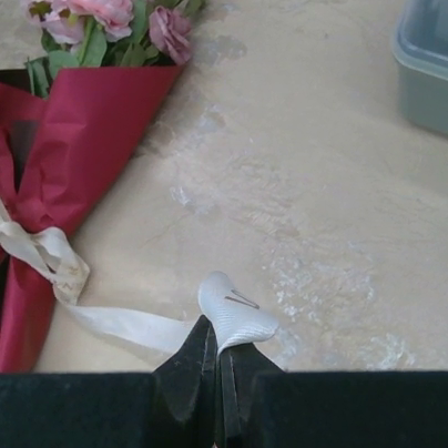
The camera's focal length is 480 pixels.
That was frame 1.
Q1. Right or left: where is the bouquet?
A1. Left.

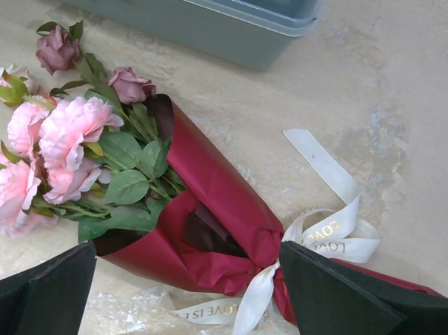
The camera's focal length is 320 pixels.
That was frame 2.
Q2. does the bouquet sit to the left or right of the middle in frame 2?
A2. Left.

